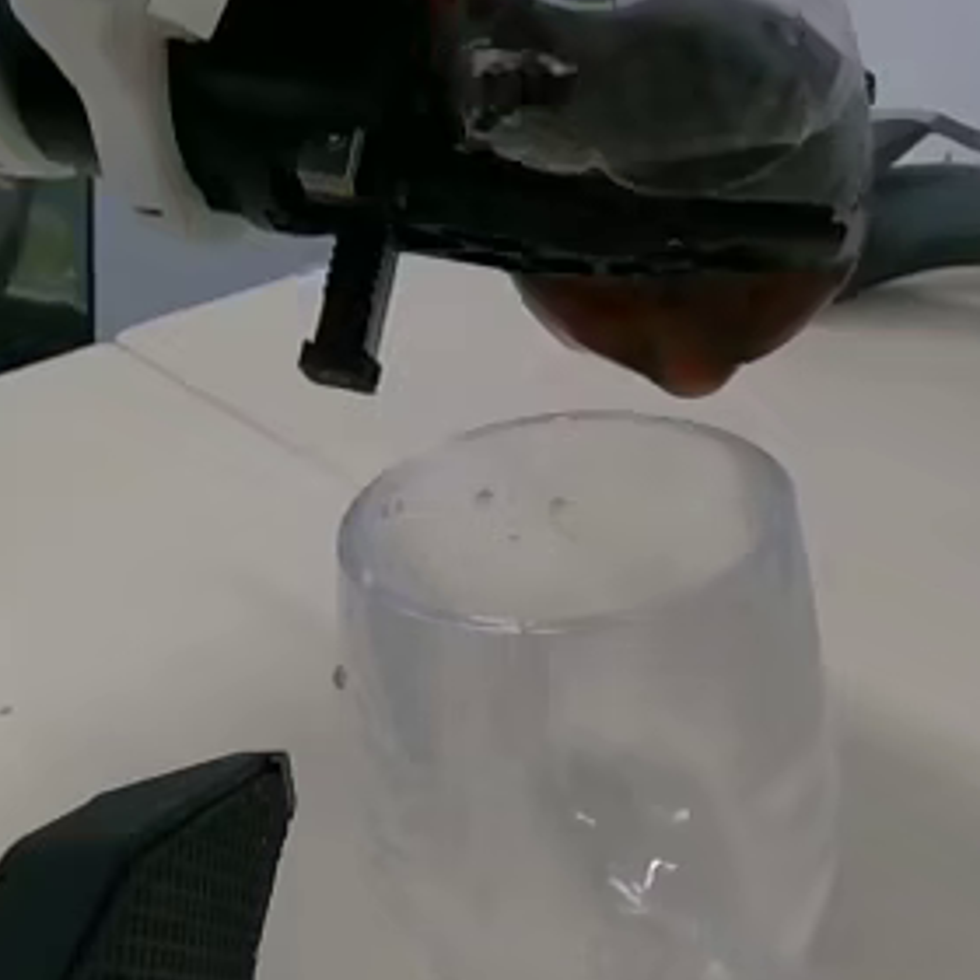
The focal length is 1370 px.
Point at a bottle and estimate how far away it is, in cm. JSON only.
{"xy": [645, 19], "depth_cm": 18.0}
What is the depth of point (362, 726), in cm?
17.7
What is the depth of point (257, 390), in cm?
61.5
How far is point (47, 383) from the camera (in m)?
0.632
